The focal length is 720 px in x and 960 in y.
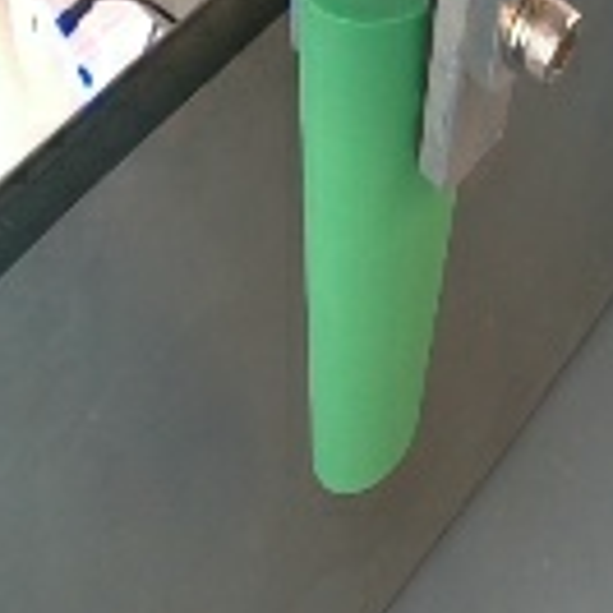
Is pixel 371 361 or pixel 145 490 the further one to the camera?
pixel 145 490

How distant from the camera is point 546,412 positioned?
1.317 ft

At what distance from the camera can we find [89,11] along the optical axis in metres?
0.520

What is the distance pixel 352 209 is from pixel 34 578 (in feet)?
0.680

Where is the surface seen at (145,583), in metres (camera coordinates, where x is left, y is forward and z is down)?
(0.068, 0.319, 0.088)

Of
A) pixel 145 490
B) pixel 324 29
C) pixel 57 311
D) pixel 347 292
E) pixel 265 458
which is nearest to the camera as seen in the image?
pixel 324 29

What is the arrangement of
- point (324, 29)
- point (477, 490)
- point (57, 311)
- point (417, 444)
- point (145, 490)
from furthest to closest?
point (477, 490) > point (417, 444) > point (145, 490) > point (57, 311) > point (324, 29)

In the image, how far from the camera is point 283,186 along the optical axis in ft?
1.075

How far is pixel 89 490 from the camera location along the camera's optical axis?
306mm

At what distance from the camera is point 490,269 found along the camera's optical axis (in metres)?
0.375

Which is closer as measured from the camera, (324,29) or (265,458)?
(324,29)

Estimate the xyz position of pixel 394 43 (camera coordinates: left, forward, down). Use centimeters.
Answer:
(-1.6, 12.6, -3.5)

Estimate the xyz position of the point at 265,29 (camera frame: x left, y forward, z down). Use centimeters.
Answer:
(1.9, 32.3, -9.5)

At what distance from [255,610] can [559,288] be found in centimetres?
20.6

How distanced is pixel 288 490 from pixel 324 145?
0.212 m

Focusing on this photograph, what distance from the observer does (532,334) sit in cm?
39.1

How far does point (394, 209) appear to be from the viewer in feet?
0.524

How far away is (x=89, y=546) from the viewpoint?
12.11 inches

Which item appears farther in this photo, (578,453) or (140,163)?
(578,453)

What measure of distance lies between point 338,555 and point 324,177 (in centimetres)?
22.8

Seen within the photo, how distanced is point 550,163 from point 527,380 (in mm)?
90

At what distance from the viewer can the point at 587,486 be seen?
38.2 centimetres

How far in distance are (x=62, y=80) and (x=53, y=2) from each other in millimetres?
149
